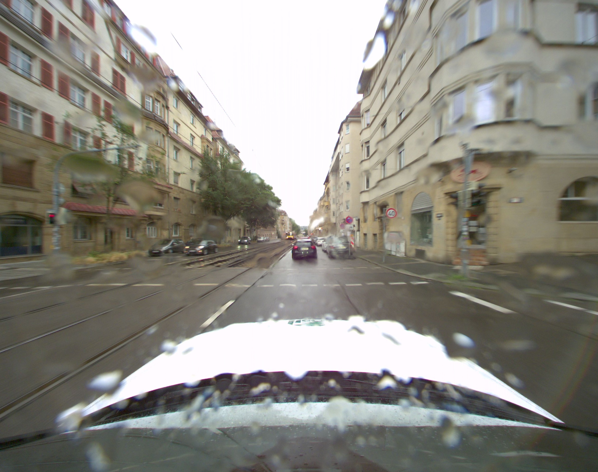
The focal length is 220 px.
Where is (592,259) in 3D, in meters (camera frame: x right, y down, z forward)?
(10.77, 0.90, 8.34)

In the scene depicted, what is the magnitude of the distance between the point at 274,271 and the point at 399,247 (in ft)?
28.0

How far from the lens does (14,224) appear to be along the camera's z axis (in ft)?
42.5

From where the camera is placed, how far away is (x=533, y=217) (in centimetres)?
889

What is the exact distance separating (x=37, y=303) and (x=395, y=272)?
34.5ft

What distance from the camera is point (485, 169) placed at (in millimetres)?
8872

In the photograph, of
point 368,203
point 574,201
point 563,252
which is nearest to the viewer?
point 563,252

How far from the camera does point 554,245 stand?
29.1ft

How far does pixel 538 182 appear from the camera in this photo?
886 centimetres

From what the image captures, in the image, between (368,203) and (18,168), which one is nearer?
(18,168)

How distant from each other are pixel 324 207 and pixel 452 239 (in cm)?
6632

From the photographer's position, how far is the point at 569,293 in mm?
4998

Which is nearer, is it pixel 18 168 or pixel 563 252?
pixel 563 252

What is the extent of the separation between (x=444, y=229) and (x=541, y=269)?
3430 mm

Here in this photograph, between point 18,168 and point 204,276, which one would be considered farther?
point 18,168

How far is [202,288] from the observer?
6543 millimetres

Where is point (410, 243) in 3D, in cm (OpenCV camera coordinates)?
(656, 55, 1366)

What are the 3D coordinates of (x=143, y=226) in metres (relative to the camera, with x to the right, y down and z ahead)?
(-16.23, -0.82, 22.70)

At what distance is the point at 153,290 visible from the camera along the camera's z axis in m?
6.31

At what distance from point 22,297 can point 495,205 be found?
50.1 feet

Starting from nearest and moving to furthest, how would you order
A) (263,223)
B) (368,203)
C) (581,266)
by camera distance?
(581,266)
(368,203)
(263,223)

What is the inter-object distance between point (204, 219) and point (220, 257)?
67.9 feet

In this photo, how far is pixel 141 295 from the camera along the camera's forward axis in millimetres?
5808
